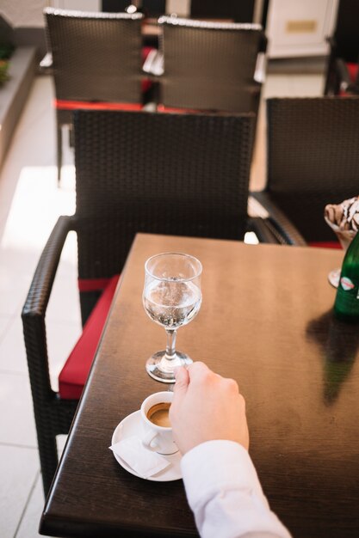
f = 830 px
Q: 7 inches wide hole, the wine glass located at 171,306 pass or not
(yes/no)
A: Yes
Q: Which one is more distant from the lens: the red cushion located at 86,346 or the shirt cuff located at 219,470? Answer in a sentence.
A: Between the red cushion located at 86,346 and the shirt cuff located at 219,470, the object deeper in the scene is the red cushion.
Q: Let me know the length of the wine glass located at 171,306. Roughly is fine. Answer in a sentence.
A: The actual length of the wine glass located at 171,306 is close to 7 inches.
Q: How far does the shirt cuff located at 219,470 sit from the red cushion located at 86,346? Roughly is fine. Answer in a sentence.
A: The shirt cuff located at 219,470 lies at a distance from the red cushion located at 86,346 of about 23 inches.
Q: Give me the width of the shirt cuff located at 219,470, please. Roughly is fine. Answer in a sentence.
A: The shirt cuff located at 219,470 has a width of 3 inches.
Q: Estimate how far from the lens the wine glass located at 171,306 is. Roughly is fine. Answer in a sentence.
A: In camera coordinates, the wine glass located at 171,306 has a depth of 42 inches.
